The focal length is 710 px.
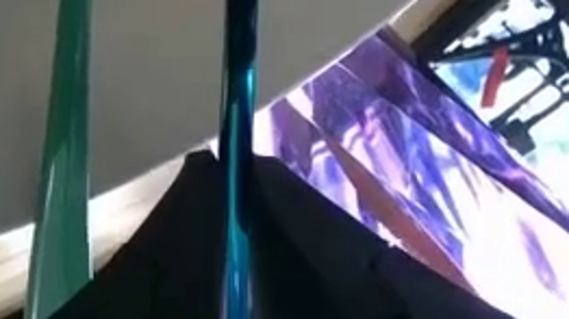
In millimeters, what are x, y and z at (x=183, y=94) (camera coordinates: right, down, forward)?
(-20, -13, 136)

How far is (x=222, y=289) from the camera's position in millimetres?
70

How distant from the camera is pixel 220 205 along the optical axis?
8.9cm

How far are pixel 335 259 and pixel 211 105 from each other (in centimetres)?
6.9

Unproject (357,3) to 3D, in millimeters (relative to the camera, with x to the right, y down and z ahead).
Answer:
(14, -31, 142)

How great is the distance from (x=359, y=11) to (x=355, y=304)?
8.7 cm

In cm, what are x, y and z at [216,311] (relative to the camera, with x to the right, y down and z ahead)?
(-0.6, 1.3, 6.5)

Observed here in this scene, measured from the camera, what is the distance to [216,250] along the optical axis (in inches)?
3.01

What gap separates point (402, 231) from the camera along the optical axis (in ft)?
0.625

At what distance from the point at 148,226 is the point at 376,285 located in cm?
2.6

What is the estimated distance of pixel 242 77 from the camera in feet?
0.328

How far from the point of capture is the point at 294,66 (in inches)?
5.67

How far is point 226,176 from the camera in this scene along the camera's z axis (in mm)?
99

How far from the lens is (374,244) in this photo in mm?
79

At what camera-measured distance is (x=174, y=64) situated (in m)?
0.135
